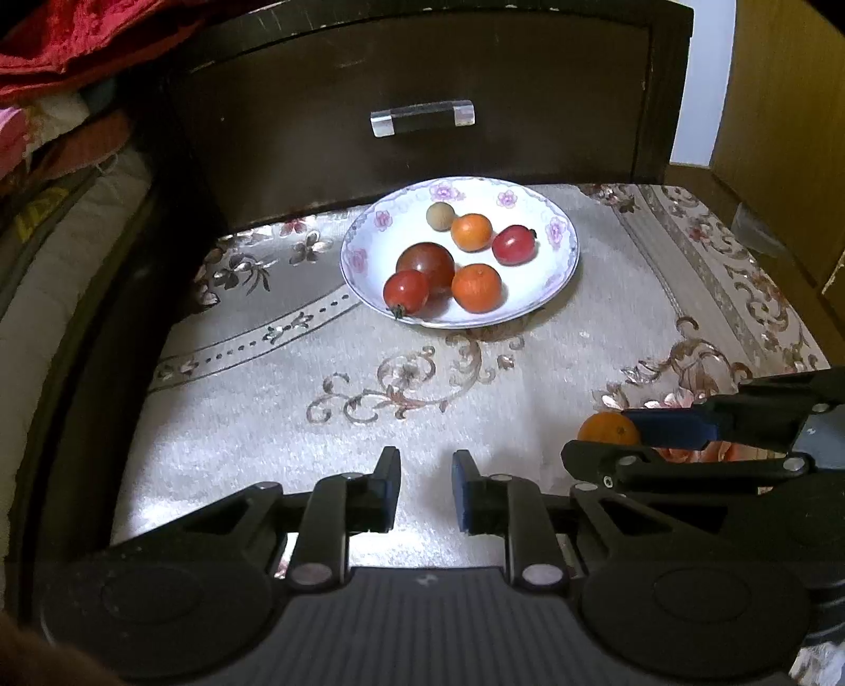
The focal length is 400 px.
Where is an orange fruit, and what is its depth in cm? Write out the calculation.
Location: (476, 284)
Endpoints: (451, 288), (501, 288)
Size in the image = 501 - 451 = 50 px
Real size ≈ 3.3 cm
Distance from the camera = focal length * real size / size in the image = 400 * 3.3 / 50 = 26.4 cm
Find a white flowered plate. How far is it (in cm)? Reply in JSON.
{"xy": [391, 225], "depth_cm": 32.5}
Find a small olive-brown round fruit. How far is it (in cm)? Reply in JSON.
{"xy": [441, 215], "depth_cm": 31.5}
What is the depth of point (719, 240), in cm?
29.5
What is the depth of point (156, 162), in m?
0.288
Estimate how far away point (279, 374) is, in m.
0.267
